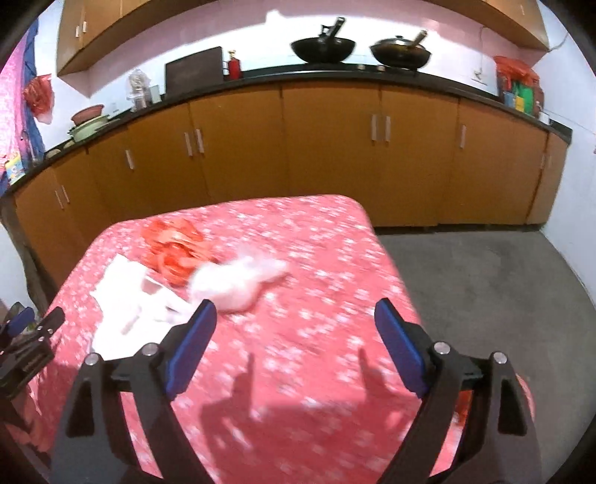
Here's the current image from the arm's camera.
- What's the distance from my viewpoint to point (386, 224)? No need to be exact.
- Point (386, 224) sits 105 cm from the camera.
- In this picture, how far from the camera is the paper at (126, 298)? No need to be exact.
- Along the camera's viewing axis, the paper at (126, 298) is 20 cm out.
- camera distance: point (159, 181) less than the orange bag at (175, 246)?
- no
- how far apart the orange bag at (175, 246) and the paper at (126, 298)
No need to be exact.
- The 3D distance between the orange bag at (175, 246) and the paper at (126, 298) comes to 9 cm.
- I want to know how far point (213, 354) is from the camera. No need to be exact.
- In this image, the depth of point (213, 354) is roughly 18 cm.
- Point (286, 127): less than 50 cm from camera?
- no
